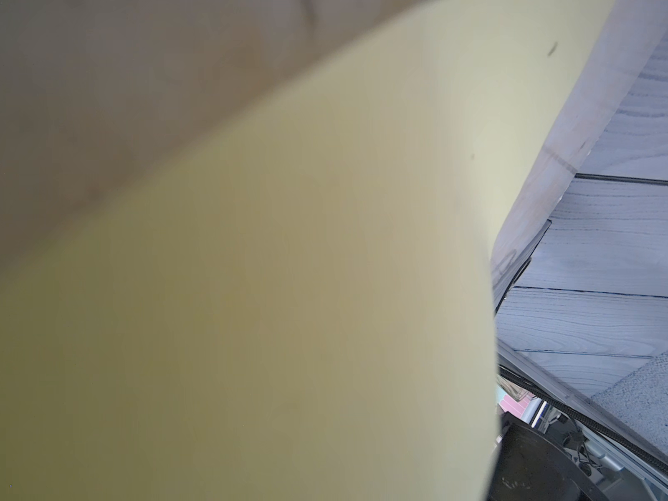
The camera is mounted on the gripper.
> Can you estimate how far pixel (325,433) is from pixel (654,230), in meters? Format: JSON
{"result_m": 0.48}
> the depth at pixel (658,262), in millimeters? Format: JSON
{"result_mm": 356}
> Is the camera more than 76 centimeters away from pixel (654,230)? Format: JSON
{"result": false}
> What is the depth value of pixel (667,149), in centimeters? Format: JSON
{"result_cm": 31}
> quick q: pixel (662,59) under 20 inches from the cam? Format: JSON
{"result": true}
